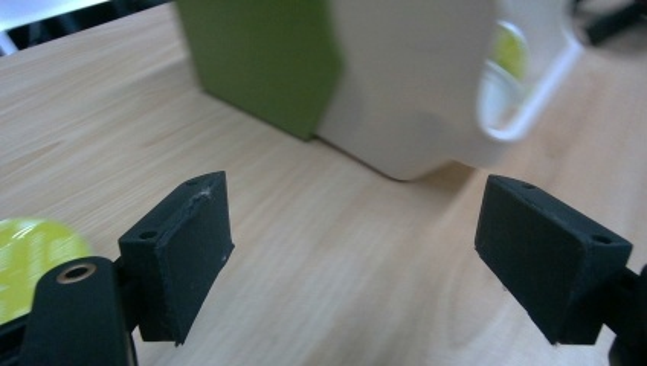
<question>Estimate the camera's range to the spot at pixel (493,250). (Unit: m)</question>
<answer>0.09 m</answer>
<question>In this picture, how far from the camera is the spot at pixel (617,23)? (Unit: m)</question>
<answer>0.30 m</answer>
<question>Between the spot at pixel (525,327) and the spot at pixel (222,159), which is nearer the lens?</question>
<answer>The spot at pixel (525,327)</answer>
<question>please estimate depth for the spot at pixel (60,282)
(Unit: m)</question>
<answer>0.06 m</answer>
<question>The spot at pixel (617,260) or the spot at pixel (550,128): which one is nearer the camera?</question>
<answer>The spot at pixel (617,260)</answer>
